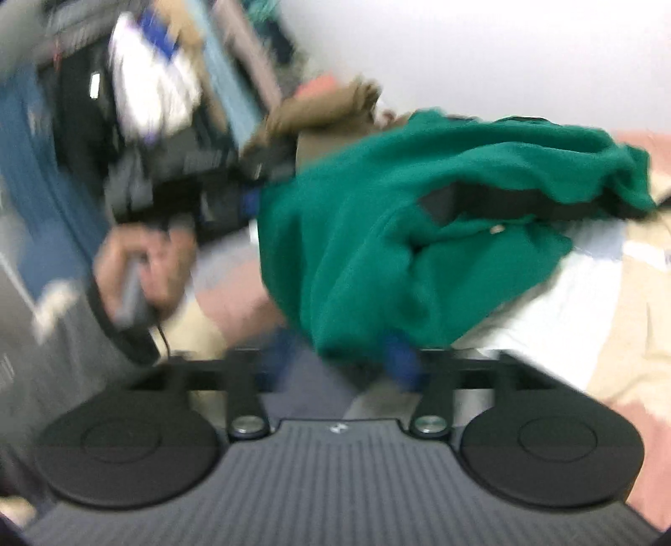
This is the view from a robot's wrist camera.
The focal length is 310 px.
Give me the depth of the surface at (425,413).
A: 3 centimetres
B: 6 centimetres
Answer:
B
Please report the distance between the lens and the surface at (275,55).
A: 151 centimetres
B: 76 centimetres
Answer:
A
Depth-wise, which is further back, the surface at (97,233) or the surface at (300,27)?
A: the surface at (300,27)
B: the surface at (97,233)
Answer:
A
